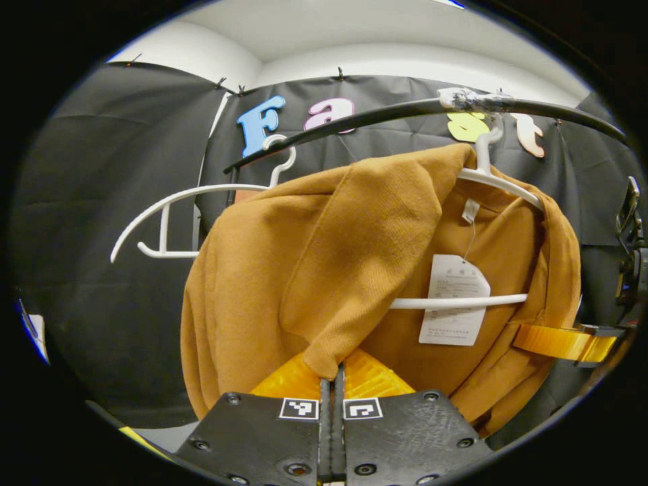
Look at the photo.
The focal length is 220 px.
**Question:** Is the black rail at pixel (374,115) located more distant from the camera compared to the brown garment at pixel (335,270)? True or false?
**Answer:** true

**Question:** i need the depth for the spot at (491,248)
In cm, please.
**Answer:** 13 cm

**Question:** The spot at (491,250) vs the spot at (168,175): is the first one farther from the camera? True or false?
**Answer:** false

